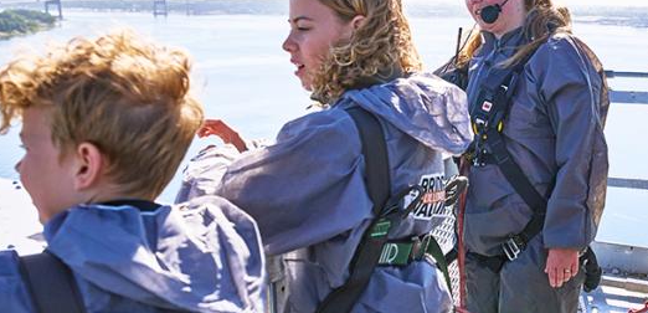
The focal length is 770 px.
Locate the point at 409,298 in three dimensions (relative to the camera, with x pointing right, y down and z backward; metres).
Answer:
(0.21, 0.34, -1.89)

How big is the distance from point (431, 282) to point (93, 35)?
98 centimetres

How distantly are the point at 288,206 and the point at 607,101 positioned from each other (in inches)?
72.4

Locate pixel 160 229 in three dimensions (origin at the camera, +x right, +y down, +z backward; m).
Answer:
(-0.26, 0.12, -1.40)

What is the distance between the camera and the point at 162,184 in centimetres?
152

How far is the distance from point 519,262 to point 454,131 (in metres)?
1.25

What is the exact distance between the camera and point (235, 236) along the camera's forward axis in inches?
58.7

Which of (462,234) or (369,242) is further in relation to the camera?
(462,234)

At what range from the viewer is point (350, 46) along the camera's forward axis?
78.1 inches

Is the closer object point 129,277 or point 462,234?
point 129,277

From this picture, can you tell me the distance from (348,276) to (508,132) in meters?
1.36

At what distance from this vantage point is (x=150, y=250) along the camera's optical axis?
1.33m

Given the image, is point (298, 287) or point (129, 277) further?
point (298, 287)

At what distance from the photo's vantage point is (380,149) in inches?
72.8

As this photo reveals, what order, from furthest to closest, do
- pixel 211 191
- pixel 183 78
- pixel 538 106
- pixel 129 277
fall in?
pixel 538 106, pixel 211 191, pixel 183 78, pixel 129 277

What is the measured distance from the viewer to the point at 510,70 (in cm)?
306

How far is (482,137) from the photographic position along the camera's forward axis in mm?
3077

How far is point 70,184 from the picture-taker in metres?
1.46

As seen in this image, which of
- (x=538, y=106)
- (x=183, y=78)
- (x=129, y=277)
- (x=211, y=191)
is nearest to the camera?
(x=129, y=277)

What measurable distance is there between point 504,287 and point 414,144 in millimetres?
1381

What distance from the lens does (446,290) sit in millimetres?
2026

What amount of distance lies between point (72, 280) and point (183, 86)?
42cm

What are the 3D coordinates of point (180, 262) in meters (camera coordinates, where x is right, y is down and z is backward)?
(-0.22, 0.17, -1.36)
